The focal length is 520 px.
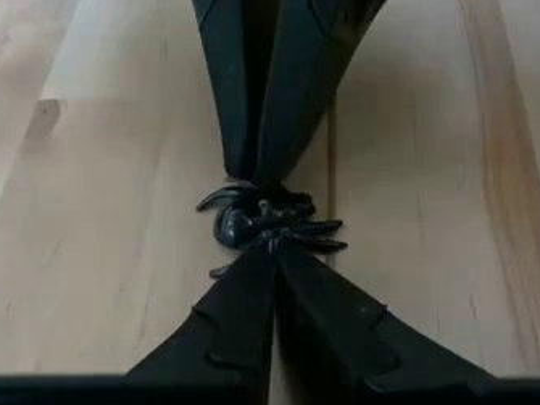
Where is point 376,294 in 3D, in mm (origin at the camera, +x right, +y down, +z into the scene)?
(21, 18, 108)

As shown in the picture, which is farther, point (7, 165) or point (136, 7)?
point (136, 7)

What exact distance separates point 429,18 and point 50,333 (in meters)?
0.126

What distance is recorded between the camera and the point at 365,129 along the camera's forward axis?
0.424 feet

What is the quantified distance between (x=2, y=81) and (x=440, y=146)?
0.427 feet

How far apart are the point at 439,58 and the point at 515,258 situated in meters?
0.056

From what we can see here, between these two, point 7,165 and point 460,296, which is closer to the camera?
point 460,296

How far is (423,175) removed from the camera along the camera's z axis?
0.121 m

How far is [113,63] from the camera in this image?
153 millimetres

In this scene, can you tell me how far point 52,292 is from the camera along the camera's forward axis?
117 millimetres

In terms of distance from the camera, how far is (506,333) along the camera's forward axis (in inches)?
4.01

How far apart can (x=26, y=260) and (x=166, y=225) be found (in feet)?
0.116

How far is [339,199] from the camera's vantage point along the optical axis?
4.74 inches

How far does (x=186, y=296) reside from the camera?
113 mm

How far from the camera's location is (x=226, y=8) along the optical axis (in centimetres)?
10.9

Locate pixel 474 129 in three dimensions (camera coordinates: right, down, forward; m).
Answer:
(0.047, -0.017, 0.125)

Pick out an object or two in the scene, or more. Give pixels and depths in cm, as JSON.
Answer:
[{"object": "small black spider trinket", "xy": [263, 217], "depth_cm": 11.8}]

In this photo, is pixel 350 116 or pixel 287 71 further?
pixel 350 116
